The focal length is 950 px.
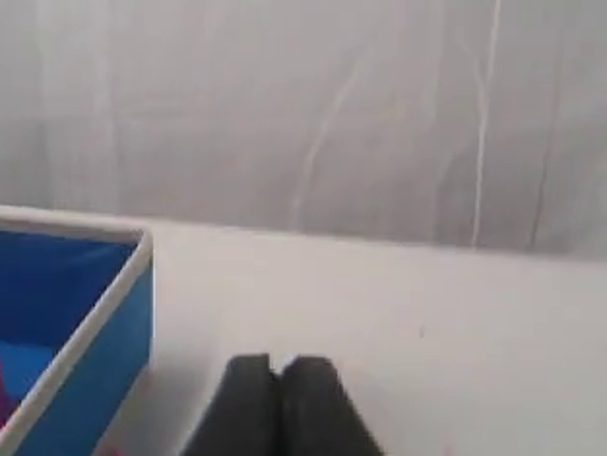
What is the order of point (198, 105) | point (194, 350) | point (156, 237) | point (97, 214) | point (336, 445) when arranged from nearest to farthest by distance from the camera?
point (336, 445), point (194, 350), point (156, 237), point (198, 105), point (97, 214)

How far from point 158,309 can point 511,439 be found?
0.23m

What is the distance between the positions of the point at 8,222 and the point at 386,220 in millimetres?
355

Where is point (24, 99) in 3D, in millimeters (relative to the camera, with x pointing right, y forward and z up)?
(-236, 796, 108)

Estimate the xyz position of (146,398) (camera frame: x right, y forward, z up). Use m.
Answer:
(-0.083, 0.509, -0.090)

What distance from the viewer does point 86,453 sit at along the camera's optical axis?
1.443 ft

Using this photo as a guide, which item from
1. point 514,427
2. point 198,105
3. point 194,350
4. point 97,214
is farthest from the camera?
point 97,214

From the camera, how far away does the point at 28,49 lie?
77.4cm

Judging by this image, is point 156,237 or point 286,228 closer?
point 156,237

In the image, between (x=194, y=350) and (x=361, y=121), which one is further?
(x=361, y=121)

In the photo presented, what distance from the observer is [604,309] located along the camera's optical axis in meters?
0.65

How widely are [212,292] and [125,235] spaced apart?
140 millimetres

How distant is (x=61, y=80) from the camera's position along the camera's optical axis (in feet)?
2.57

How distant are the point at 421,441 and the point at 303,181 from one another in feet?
1.07

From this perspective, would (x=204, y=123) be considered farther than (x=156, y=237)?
Yes

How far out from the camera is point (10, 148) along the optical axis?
81.8 centimetres

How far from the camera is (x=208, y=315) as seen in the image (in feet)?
1.97

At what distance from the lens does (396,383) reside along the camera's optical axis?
21.39 inches

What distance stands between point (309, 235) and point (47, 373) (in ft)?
1.23

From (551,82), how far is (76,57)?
14.82 inches

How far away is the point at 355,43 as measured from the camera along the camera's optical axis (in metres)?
0.72

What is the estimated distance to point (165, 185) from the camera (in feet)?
2.65

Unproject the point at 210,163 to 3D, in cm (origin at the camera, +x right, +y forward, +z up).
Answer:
(-7.8, 79.2, 5.3)
